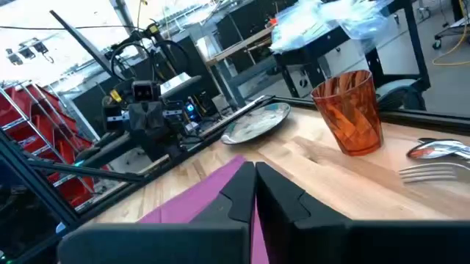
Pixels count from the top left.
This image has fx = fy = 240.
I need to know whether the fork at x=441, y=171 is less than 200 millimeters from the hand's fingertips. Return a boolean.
False
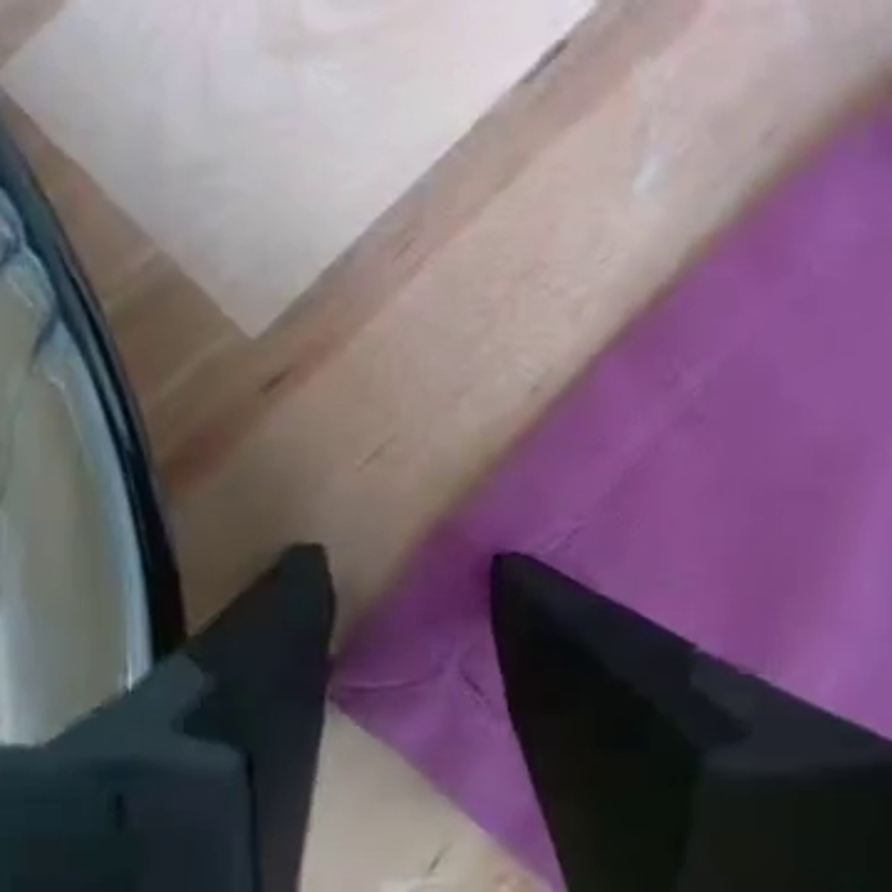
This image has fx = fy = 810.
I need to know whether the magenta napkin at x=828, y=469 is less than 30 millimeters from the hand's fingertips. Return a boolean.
False
